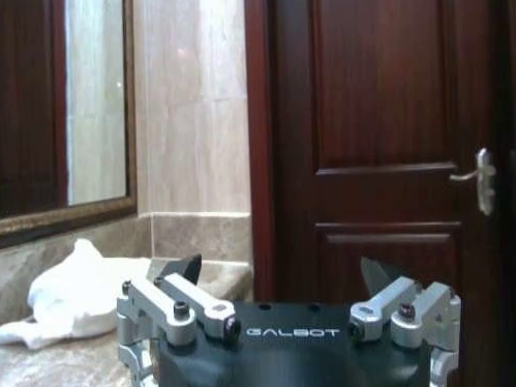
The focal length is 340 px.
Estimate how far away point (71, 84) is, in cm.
127.2
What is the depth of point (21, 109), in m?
1.439
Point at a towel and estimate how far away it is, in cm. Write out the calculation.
Location: (74, 308)
Edges: (38, 276), (108, 332)
Apparent size = √((108 − 38)² + (332 − 276)²) = 90 px
True size ≈ 18.3 cm
Depth = focal length × true size / apparent size = 340 × 18.3 / 90 = 69.1 cm
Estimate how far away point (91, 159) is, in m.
1.246
